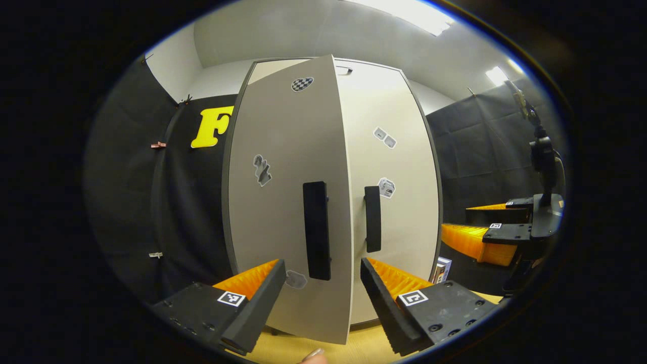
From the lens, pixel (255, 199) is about ten inches away.
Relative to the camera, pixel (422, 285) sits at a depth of three inches.
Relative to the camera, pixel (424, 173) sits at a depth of twelve inches.
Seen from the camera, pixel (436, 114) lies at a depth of thirty-seven inches.
